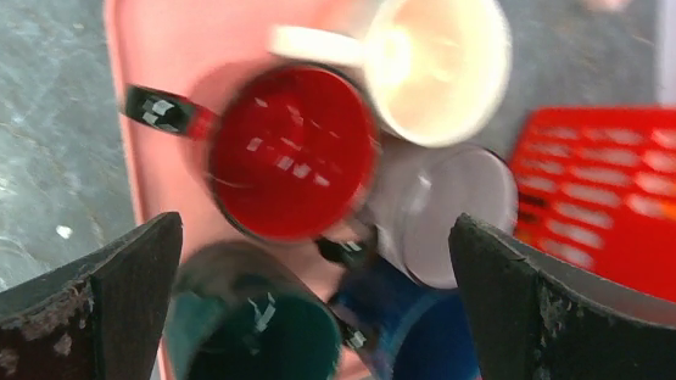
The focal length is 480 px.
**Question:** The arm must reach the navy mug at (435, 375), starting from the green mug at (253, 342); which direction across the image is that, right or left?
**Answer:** right

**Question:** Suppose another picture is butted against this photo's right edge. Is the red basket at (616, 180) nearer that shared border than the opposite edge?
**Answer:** yes

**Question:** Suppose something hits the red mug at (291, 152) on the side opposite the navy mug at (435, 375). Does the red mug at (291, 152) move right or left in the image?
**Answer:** right

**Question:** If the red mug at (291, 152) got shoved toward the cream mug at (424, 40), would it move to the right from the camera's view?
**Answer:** yes

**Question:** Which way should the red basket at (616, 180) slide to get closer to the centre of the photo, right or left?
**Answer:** left

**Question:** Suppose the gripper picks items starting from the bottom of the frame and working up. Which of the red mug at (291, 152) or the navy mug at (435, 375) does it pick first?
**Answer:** the navy mug

